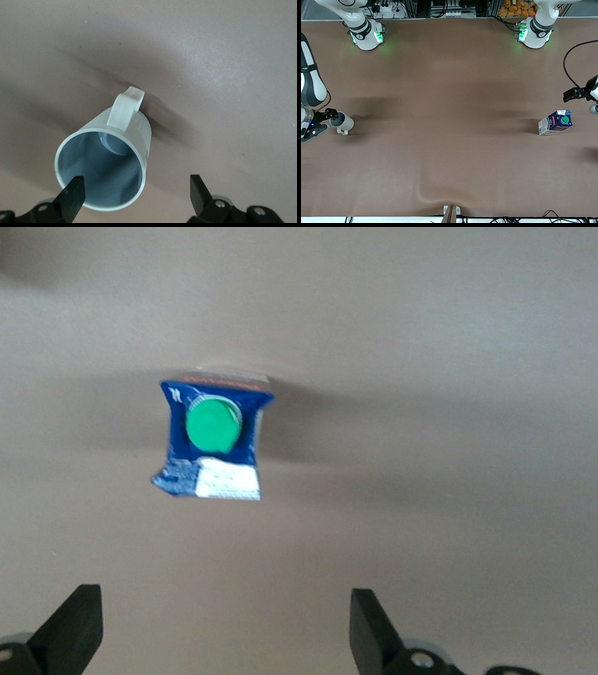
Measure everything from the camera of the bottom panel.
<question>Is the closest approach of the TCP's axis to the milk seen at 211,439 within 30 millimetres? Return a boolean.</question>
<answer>false</answer>
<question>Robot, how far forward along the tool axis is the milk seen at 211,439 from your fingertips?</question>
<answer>95 millimetres</answer>
